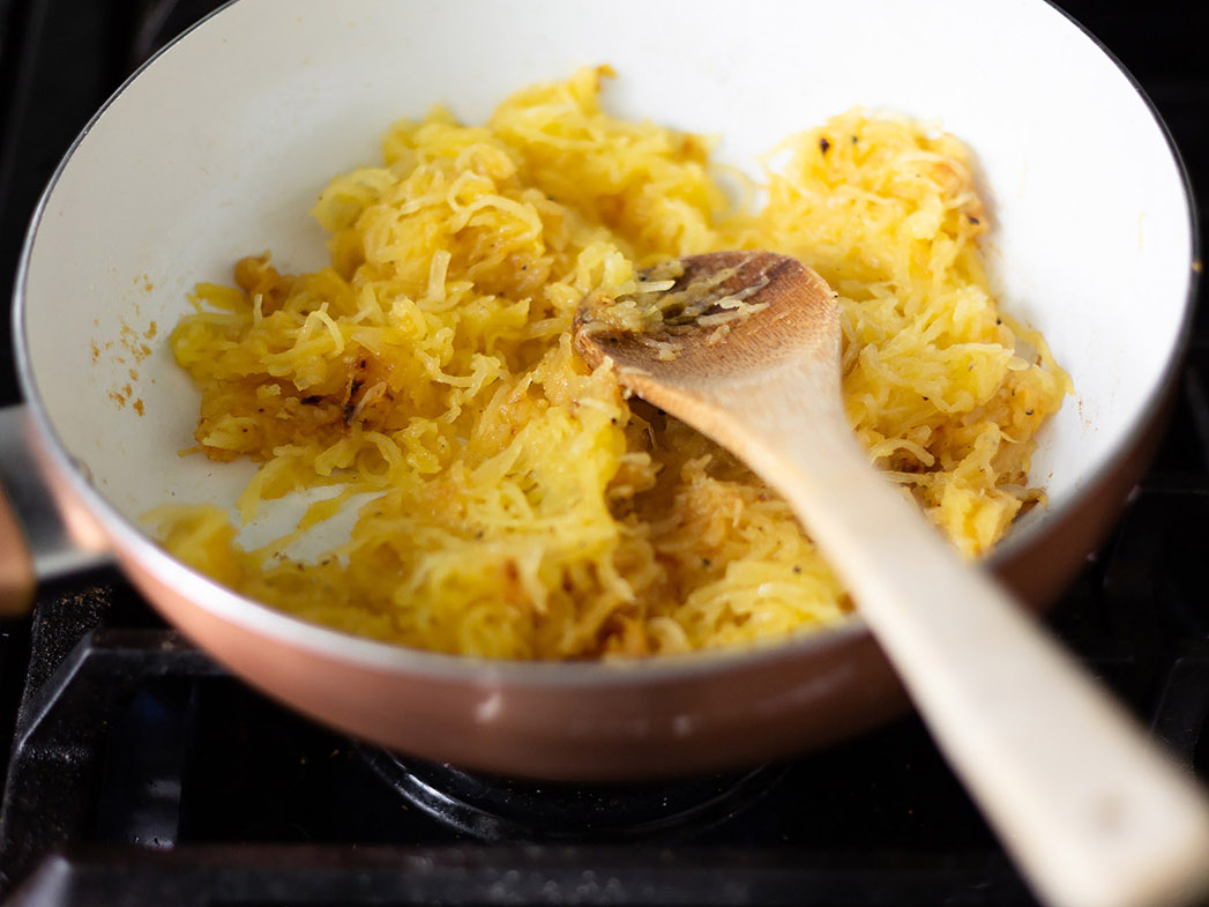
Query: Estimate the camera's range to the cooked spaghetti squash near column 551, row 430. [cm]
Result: About 37.3 centimeters.
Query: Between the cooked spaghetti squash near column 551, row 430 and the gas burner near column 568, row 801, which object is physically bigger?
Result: The cooked spaghetti squash.
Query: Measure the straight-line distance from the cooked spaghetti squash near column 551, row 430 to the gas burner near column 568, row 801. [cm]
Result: About 8.0 centimeters.
